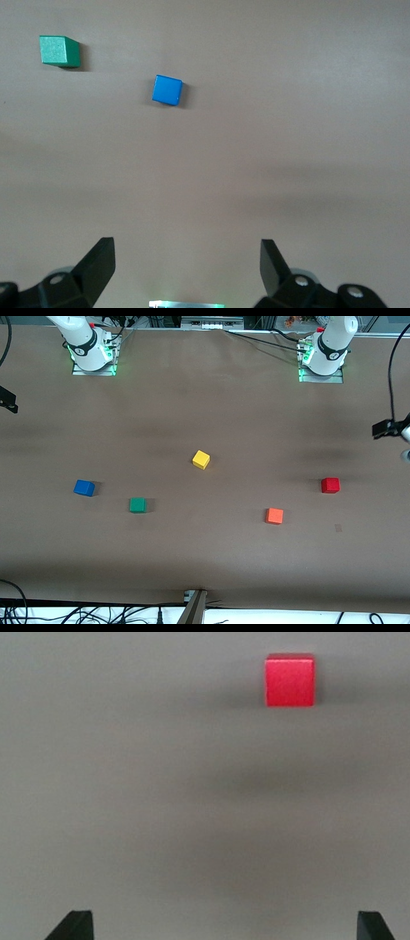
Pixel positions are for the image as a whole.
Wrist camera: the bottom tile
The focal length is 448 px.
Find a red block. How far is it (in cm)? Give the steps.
Pixel: (288, 680)
Edges: (290, 653), (290, 707)
Span in pixels = 707 - 653 = 54 px
True span ≈ 5.5 cm
Depth = focal length × true span / span in pixels = 448 × 5.5 / 54 = 45.6 cm
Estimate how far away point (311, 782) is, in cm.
53.2
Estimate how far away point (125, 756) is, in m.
0.542
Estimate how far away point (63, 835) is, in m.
0.588
